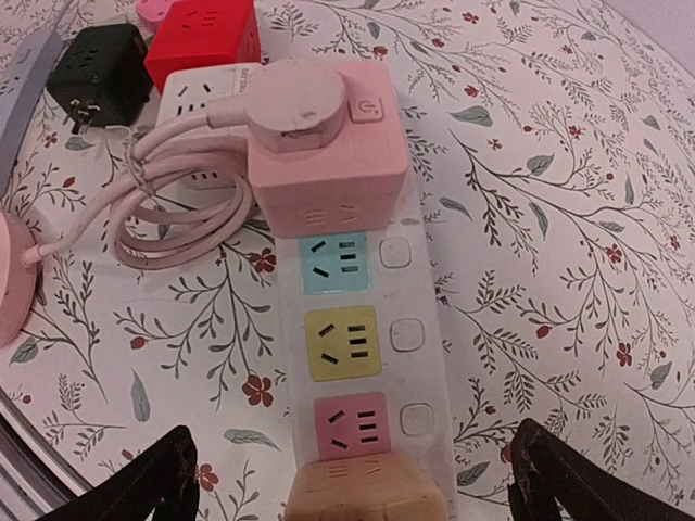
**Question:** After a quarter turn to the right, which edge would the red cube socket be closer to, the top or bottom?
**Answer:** top

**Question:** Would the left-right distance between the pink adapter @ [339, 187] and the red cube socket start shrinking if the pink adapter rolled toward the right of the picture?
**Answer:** no

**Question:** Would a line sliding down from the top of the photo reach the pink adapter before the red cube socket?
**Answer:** no

